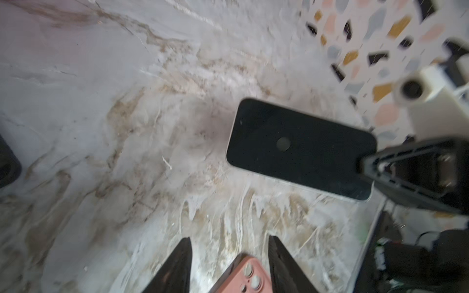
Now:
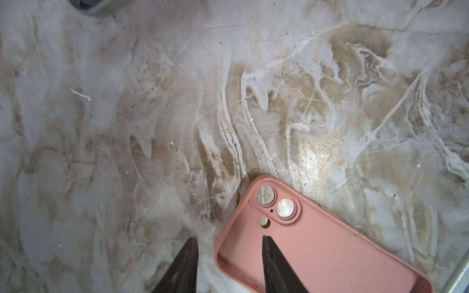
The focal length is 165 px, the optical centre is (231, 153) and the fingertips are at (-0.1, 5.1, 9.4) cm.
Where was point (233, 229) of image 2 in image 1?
[224, 289]
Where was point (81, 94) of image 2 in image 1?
[167, 163]
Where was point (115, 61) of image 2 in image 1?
[195, 156]
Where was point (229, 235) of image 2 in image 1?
out of view
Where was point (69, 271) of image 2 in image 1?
out of view
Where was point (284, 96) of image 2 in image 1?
[268, 214]
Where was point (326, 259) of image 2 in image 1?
out of view
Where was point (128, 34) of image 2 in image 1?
[207, 147]
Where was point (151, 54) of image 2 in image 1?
[215, 163]
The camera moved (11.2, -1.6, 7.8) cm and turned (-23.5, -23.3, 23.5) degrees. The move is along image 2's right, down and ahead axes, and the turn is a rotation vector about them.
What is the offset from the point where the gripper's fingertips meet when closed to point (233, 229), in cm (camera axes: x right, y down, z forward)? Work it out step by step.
Same point in image 1: (224, 289)
Lens distortion: small
Corrected for the turn = (224, 289) rotated by (23.5, 23.3, -23.5) degrees = (326, 190)
Parallax in x = 326 - 233 = 93 px
Pixels from centre = 326 - 231 = 95 px
Depth = (focal length * move right - pixels from centre * move ahead) / parallax = (165 * 11.2 - 95 * 7.8) / 93 = (1848 - 741) / 93 = 1107 / 93 = 11.9 cm
Right of the camera ~ 0.1 cm
Down from the camera ~ 5.1 cm
Offset = (right, down, depth) - fingertips = (0.1, 5.1, 11.9) - (-0.1, 5.1, 9.4) = (0.2, 0.0, 2.5) cm
Would closing now pinch that exact spot? no
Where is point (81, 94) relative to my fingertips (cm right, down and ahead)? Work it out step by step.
Same point in image 1: (167, 163)
Lens distortion: small
Corrected for the turn = (167, 163) rotated by (23.5, 23.3, -23.5) degrees = (230, 107)
Parallax in x = 230 - 81 = 149 px
Pixels from centre = 230 - 231 = -1 px
Depth = (focal length * move right - pixels from centre * move ahead) / parallax = (165 * 11.2 - (-1) * 7.8) / 149 = (1848 - (-7.8)) / 149 = 1855.8 / 149 = 12.5 cm
Right of the camera ~ -11.3 cm
Down from the camera ~ -4.2 cm
Offset = (right, down, depth) - fingertips = (-11.3, -4.2, 12.5) - (-0.1, 5.1, 9.4) = (-11.2, -9.3, 3.1) cm
Would closing now pinch that exact spot? no
